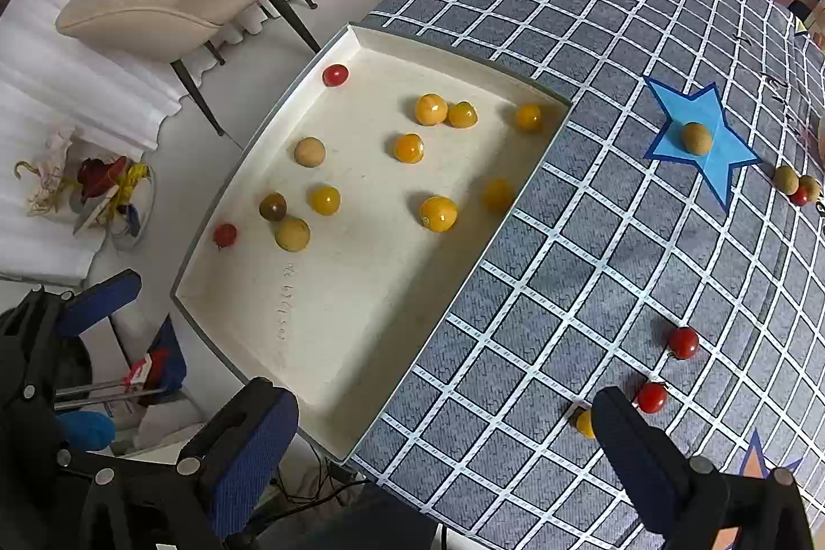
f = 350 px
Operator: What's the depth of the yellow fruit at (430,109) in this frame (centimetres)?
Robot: About 22.6 centimetres.
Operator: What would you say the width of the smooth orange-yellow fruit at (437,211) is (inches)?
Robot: About 0.9 inches.
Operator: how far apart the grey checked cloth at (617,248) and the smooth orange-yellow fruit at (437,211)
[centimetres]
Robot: About 12.6 centimetres.
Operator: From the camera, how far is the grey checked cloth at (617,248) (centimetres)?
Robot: About 22.0 centimetres.
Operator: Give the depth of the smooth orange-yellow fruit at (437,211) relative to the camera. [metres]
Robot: About 0.218 metres.
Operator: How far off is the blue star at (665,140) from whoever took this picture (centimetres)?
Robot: About 21.8 centimetres.
